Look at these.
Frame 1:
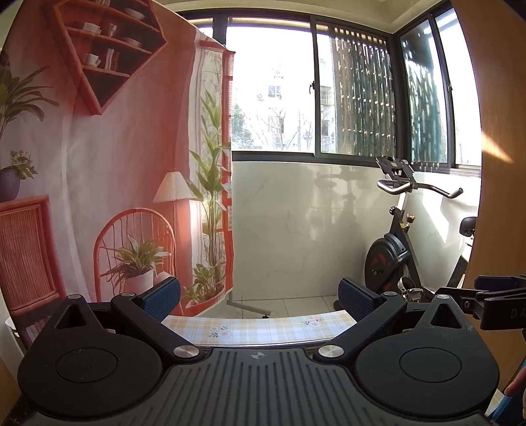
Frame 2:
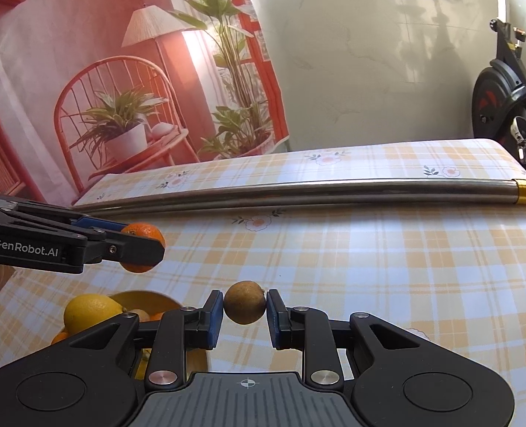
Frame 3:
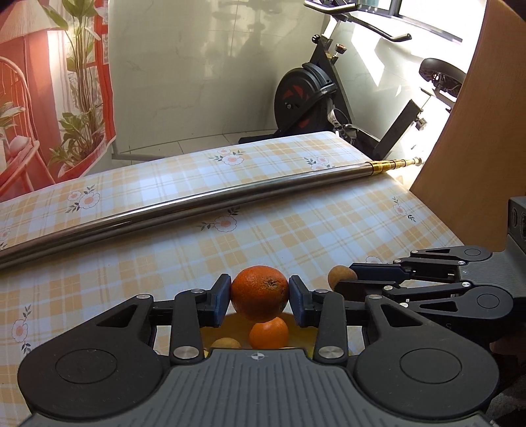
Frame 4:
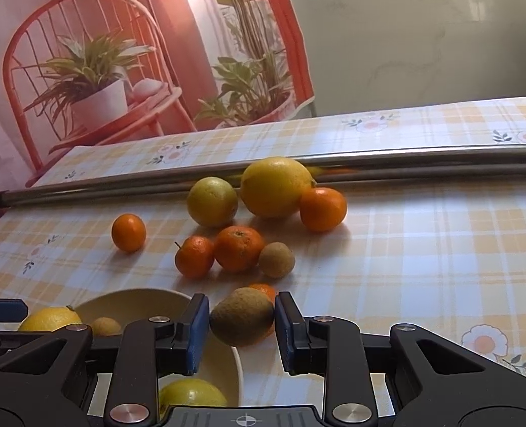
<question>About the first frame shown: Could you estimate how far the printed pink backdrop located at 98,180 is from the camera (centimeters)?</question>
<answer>approximately 64 centimeters</answer>
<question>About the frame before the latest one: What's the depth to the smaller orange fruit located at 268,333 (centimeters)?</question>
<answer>approximately 20 centimeters</answer>
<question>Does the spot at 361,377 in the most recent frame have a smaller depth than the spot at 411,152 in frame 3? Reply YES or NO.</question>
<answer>YES</answer>
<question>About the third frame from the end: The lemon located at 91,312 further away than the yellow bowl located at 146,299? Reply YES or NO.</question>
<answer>NO</answer>
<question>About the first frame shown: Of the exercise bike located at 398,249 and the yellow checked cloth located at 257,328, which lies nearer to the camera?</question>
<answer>the yellow checked cloth</answer>
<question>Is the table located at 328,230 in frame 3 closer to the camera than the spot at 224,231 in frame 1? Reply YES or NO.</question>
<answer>YES</answer>
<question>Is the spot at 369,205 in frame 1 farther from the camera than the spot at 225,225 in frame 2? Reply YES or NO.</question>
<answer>YES</answer>
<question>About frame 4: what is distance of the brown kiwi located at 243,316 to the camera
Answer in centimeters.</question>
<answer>approximately 14 centimeters</answer>
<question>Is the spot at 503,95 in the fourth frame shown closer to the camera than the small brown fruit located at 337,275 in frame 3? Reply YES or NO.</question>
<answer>NO</answer>
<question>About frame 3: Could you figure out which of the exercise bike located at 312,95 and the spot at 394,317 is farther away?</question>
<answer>the exercise bike located at 312,95</answer>
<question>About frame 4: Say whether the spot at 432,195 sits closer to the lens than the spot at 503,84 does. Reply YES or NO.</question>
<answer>YES</answer>
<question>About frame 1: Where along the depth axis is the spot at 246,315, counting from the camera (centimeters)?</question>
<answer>approximately 150 centimeters</answer>
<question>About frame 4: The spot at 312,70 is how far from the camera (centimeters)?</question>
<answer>approximately 134 centimeters</answer>
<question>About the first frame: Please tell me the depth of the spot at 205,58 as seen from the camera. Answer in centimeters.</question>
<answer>approximately 101 centimeters</answer>
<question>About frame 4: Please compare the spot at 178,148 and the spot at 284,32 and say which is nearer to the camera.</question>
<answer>the spot at 178,148</answer>
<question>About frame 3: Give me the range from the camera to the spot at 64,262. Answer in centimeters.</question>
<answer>approximately 23 centimeters</answer>
